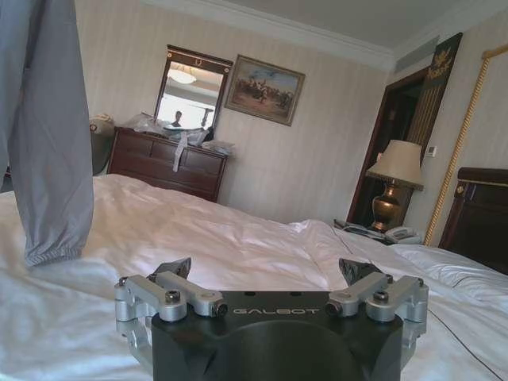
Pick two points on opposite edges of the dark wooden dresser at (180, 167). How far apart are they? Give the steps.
True size ≈ 114.1 cm
Edge pixels: (113, 149), (221, 178)
Size in the image = √((221 - 113)² + (178 - 149)²) = 112 px
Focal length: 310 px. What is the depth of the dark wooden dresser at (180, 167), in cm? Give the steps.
Depth = focal length × true size / size in the image = 310 × 114.1 / 112 = 315.8 cm
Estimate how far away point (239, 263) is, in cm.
90.1
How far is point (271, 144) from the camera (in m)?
3.708
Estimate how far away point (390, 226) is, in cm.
248.4
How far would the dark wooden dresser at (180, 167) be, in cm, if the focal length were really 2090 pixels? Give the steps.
Depth = focal length × true size / size in the image = 2090 × 114.1 / 112 = 2129.2 cm
